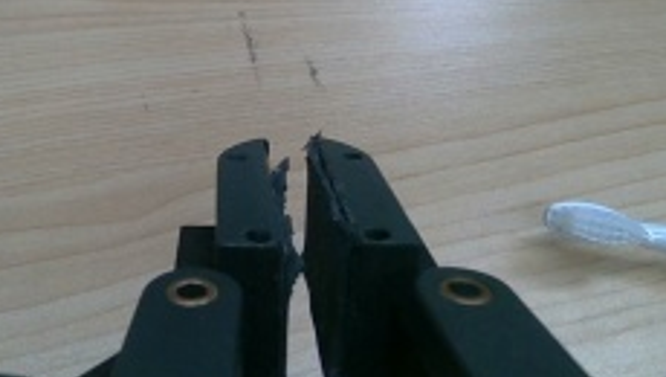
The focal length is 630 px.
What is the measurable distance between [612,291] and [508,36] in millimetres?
110

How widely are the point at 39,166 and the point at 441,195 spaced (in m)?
0.13

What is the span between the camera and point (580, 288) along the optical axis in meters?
0.20

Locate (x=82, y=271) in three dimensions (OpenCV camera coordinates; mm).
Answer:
(-73, 24, 176)

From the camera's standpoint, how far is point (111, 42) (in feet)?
0.76

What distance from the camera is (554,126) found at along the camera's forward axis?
237mm

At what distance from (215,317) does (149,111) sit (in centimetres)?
15.9

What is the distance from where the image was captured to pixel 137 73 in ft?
0.73

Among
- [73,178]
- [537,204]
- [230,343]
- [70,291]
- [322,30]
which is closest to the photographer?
[230,343]

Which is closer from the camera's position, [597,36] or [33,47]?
[33,47]

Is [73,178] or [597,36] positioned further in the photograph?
[597,36]

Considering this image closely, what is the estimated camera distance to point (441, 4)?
0.27 m

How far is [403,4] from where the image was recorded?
0.27 m

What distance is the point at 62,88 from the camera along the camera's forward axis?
21.4 centimetres

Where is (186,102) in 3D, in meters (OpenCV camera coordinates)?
(-0.052, -0.030, 0.218)

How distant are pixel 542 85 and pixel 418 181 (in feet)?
0.23

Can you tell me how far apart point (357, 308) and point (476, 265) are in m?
0.12

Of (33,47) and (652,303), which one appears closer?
(652,303)

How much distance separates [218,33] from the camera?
0.792 ft

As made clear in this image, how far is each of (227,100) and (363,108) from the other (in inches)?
1.91

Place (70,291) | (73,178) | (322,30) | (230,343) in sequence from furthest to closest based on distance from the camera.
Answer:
(322,30) → (73,178) → (70,291) → (230,343)

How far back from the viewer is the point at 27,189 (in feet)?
0.62

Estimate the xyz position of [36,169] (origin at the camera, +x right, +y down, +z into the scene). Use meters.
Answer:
(-0.097, -0.006, 0.193)
